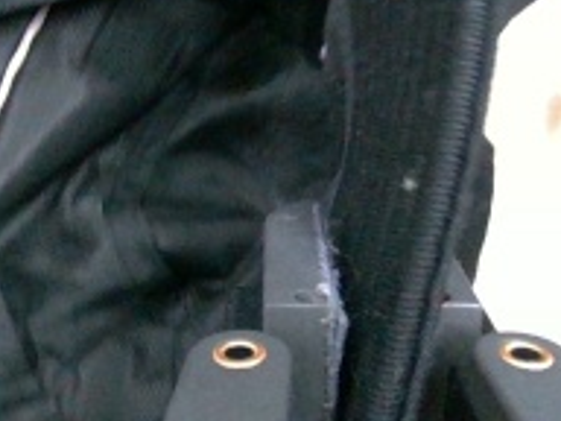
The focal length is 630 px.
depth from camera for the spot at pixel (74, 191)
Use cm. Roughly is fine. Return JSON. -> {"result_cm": 26}
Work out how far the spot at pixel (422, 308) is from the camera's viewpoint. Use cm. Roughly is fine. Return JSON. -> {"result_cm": 8}
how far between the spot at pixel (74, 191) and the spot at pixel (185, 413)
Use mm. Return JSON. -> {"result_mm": 209}
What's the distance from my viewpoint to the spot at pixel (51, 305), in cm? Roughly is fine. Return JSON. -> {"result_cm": 24}
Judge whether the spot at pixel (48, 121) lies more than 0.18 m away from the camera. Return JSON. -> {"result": true}
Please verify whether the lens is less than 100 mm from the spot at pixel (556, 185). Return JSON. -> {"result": false}
